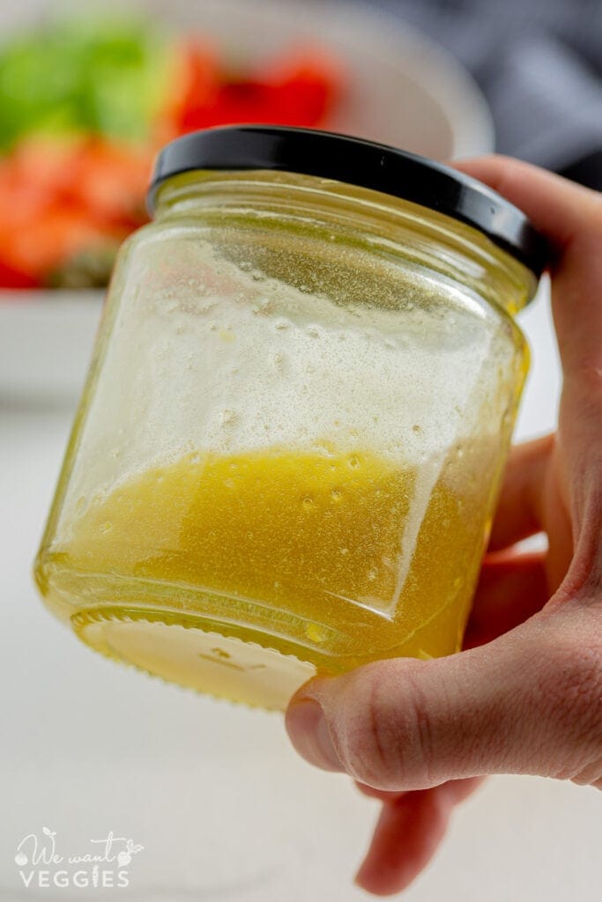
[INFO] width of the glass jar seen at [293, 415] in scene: 7 centimetres.
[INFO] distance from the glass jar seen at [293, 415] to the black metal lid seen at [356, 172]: 4 centimetres.
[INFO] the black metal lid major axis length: 6 centimetres.
